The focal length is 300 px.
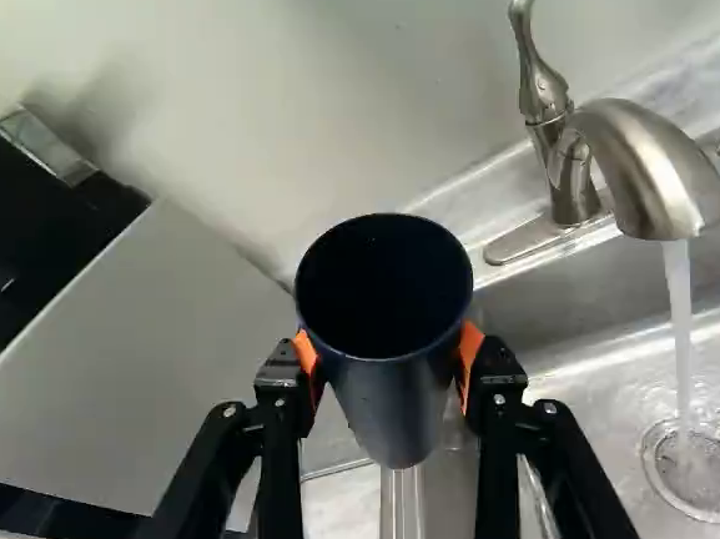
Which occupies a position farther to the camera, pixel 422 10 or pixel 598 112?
pixel 422 10

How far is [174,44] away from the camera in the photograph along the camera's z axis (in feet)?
1.265

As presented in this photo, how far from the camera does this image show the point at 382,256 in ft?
0.554

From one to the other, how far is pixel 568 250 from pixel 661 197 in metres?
0.251

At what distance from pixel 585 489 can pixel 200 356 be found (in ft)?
1.373

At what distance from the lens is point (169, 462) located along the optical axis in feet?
1.080

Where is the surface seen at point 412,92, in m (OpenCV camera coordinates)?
(0.071, -0.237, 0.396)

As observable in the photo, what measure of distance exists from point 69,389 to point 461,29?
557mm

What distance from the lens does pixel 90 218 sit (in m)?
0.377

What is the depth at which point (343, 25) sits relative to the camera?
0.357 meters

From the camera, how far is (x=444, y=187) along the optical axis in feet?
1.521

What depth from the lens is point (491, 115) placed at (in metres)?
0.404

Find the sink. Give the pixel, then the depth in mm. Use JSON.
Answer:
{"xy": [588, 384], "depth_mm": 423}

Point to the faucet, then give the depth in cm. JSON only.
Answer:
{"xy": [650, 165], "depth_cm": 14.5}

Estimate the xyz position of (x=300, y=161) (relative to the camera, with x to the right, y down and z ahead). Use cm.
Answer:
(-9.2, -16.8, 47.5)

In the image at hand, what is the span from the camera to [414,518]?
0.285 m

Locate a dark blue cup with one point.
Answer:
(399, 402)

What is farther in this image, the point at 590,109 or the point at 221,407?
the point at 590,109

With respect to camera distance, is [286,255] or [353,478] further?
[286,255]

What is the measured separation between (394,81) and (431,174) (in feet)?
0.462
